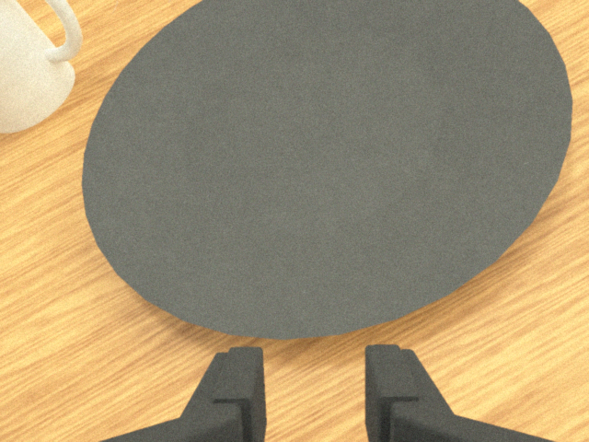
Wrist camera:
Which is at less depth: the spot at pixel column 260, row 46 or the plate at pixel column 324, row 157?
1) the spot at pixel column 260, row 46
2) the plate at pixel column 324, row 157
2) the plate at pixel column 324, row 157

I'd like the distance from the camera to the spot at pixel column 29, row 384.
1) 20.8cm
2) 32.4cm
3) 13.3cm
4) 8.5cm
1) 20.8cm

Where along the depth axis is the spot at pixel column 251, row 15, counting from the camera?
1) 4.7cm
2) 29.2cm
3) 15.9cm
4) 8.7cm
2) 29.2cm

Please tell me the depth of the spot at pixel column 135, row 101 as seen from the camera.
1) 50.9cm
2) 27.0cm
2) 27.0cm

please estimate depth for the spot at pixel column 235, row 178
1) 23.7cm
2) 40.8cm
1) 23.7cm

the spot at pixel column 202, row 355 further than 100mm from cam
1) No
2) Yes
2) Yes

